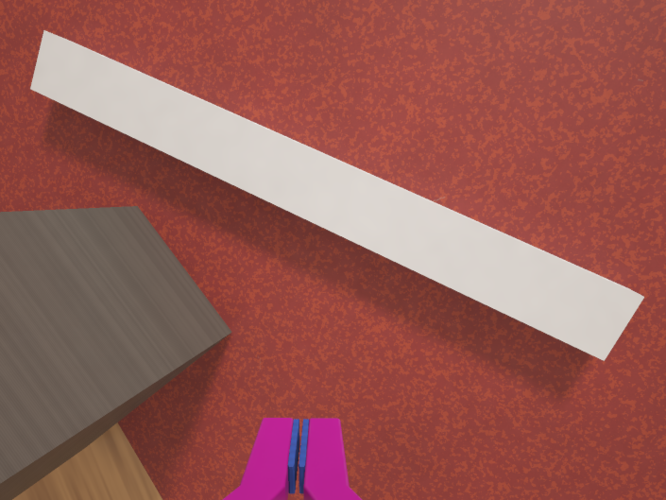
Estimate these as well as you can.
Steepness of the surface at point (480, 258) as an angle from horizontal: 0 deg
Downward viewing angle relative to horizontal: 74 deg
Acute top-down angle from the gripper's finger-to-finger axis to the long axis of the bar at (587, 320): 23 deg
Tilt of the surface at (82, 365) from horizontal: 90 deg
